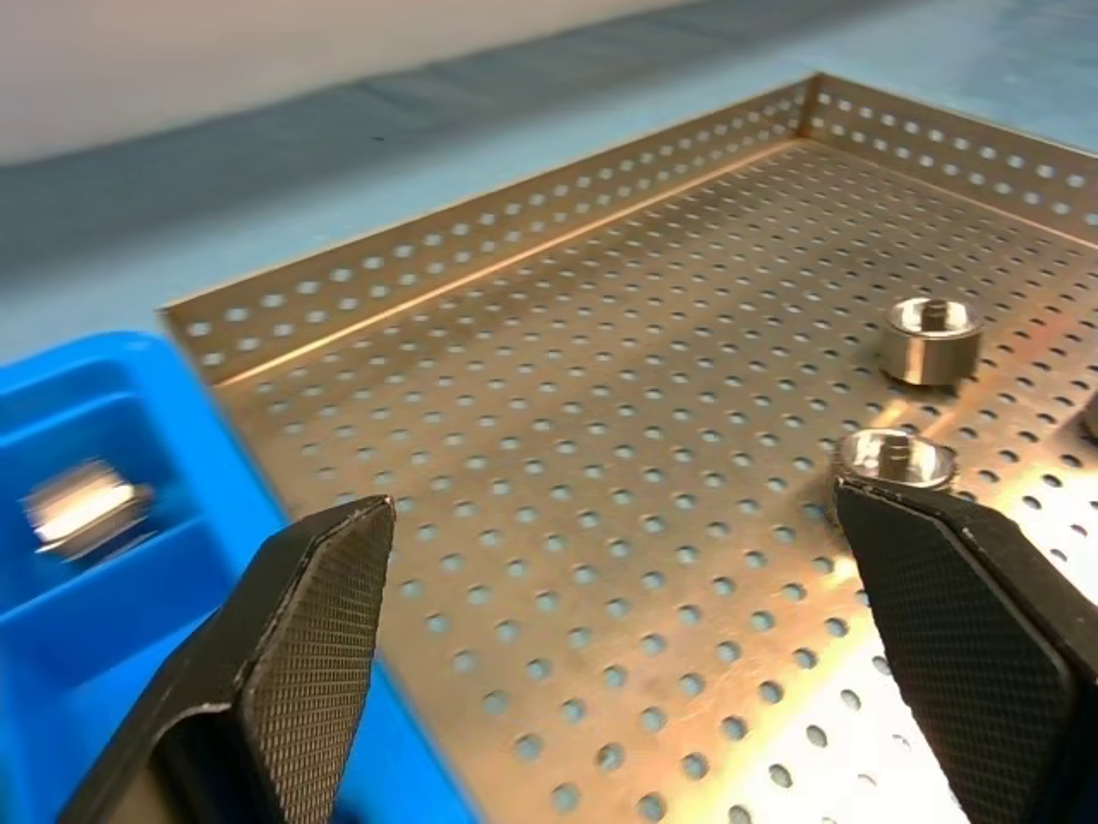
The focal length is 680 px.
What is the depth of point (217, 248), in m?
0.352
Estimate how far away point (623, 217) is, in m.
0.365
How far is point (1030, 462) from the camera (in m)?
0.243
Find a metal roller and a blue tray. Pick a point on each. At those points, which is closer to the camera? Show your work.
Metal roller: pixel (932, 333), depth ≈ 26.0 cm
Blue tray: pixel (71, 605), depth ≈ 16.5 cm
Depths: 16.5 < 26.0
Closer to the camera: blue tray
